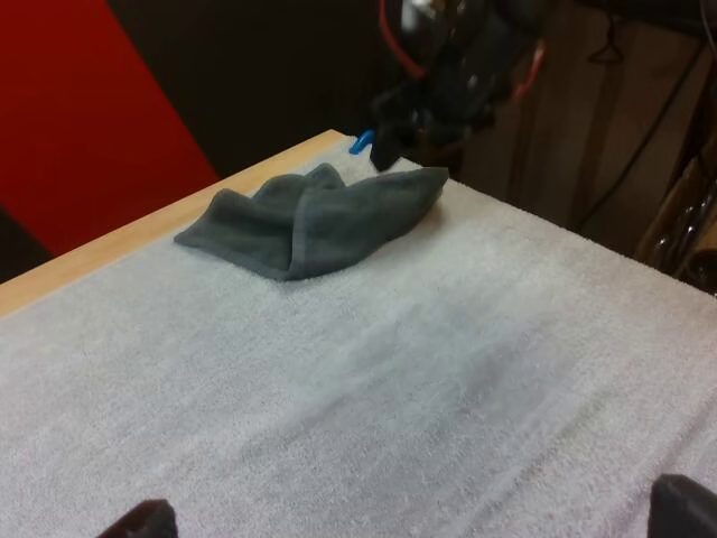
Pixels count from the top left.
> Sanity check: how long is the crumpled towel really, in m? Tell me briefly.
0.226 m end to end.
